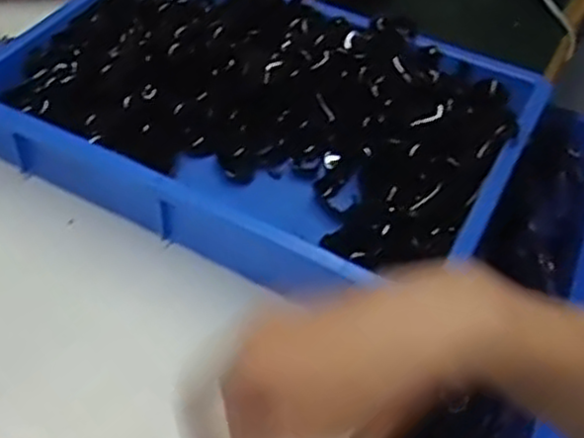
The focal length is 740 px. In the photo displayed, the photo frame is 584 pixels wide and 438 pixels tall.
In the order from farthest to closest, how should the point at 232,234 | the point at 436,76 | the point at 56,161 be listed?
the point at 436,76 > the point at 56,161 > the point at 232,234

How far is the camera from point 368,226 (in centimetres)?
59.0

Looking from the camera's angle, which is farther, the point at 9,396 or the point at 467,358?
the point at 9,396

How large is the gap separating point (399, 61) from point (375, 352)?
0.39 m

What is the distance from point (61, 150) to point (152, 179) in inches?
3.77

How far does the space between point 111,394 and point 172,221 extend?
139 millimetres

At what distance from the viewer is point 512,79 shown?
653mm

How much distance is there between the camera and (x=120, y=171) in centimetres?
56.5

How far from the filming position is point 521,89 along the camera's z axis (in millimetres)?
648

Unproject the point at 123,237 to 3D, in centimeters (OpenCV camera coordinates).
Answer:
(-13.9, 1.6, 60.3)

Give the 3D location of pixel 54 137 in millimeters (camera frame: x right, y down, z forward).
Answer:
(-191, -65, 582)

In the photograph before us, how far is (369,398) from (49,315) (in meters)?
0.32

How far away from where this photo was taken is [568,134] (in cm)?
101.1

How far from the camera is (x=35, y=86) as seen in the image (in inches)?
24.25

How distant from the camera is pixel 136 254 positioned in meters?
0.59

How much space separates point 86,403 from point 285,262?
0.17 m

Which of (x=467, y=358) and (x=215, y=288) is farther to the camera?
(x=215, y=288)

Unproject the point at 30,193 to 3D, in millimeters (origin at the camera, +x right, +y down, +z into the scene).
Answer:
(-229, -22, 633)

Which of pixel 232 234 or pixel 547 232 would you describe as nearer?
pixel 232 234

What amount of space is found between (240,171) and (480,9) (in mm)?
501

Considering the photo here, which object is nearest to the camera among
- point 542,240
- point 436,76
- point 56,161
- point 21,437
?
point 21,437

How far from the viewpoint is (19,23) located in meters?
0.85

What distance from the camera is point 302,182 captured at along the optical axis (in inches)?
25.52
